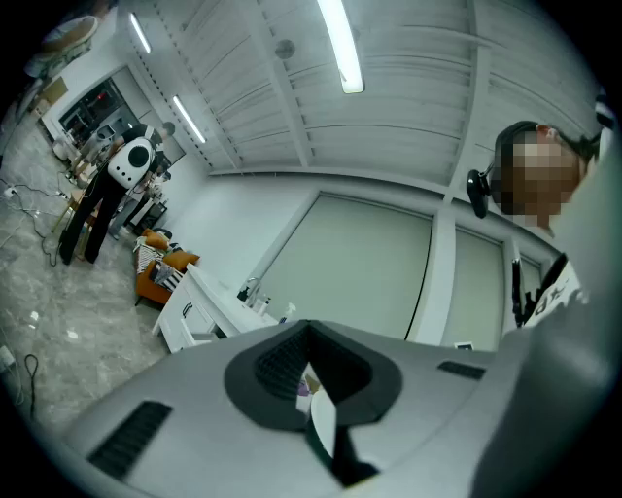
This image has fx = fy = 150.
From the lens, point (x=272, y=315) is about 54.1 in away.
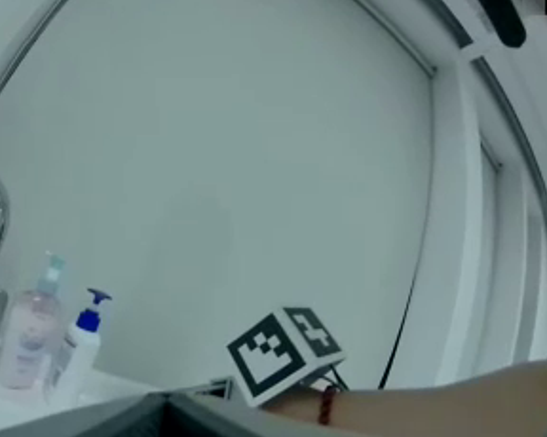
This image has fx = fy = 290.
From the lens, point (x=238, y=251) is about 29.0 in away.
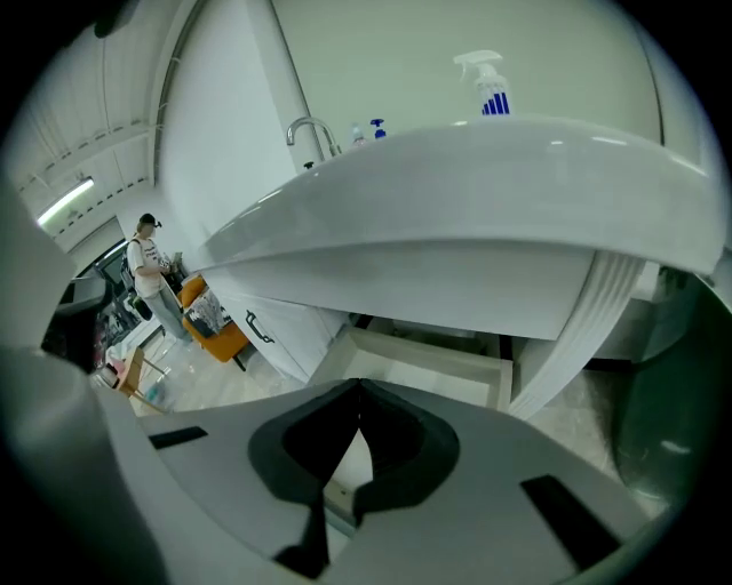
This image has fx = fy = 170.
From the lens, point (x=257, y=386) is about 36.4 in away.
